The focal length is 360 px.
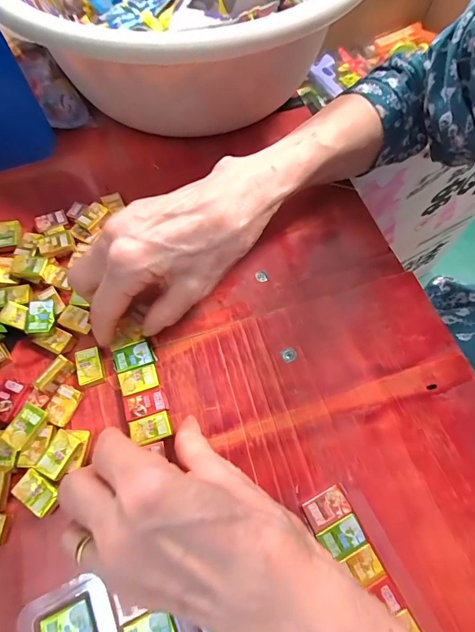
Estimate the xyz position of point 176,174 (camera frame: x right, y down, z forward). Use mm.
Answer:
(-60, -139, 354)

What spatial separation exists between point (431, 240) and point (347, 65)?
40.3 centimetres

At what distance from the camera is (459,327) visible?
0.295 m

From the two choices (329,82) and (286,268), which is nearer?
(286,268)

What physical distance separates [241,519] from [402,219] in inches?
23.00

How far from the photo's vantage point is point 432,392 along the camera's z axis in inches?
9.70

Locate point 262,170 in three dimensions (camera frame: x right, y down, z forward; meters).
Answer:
(0.015, -0.085, 0.211)

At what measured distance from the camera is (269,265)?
0.293m

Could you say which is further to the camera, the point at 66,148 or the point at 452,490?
the point at 66,148

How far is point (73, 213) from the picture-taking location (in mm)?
304

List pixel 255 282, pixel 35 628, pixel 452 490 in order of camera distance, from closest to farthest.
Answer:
pixel 35 628
pixel 452 490
pixel 255 282

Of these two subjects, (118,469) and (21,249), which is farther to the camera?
(21,249)

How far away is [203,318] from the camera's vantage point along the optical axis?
10.66 inches

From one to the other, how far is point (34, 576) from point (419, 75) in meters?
0.411

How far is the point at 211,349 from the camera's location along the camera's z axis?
10.27 inches

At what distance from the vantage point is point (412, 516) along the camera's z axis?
0.216 metres

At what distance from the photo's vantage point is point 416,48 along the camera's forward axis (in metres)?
0.706

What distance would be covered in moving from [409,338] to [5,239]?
12.78 inches

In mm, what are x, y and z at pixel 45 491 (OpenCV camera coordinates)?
(-115, 106, 216)

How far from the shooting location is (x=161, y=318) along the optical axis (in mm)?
234

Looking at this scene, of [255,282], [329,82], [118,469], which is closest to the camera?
[118,469]

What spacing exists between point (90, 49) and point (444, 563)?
377 mm

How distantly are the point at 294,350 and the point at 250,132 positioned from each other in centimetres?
22.8
